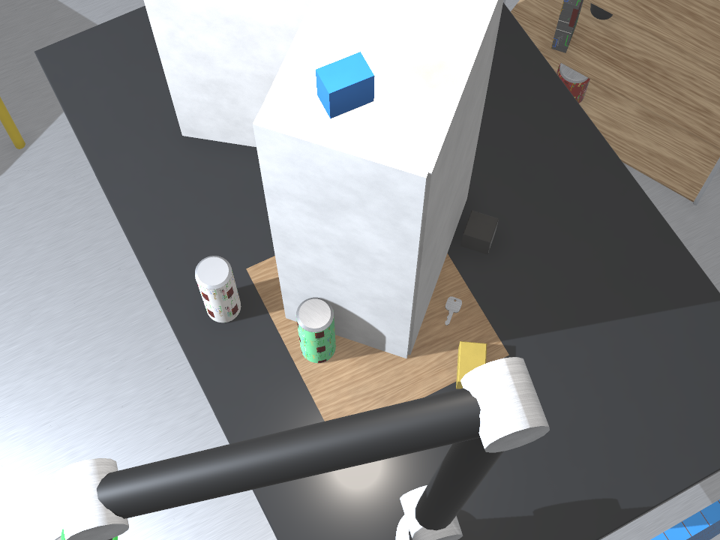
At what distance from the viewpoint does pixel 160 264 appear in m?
1.67

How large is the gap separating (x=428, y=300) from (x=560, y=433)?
276 mm

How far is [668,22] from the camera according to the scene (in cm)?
237.1

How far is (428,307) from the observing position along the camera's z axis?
1640 millimetres

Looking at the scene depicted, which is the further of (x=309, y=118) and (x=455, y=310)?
(x=455, y=310)

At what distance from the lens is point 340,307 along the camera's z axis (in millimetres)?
1513

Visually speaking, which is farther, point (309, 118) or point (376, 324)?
point (376, 324)

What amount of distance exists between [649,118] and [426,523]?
1.84m

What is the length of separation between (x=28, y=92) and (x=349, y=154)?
2.02 meters

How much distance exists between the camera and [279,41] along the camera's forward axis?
1485 millimetres

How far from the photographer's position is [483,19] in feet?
3.93

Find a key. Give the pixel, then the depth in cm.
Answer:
(452, 307), 163.6 cm

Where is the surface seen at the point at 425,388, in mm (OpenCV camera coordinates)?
(98, 176, 1585)

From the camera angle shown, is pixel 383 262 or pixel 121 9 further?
pixel 121 9

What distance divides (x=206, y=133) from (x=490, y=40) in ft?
2.04

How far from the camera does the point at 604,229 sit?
169.6 cm

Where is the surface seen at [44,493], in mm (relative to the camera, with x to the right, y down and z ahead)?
(-722, 511, 2437)

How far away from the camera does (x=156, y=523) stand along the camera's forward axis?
7.896 ft
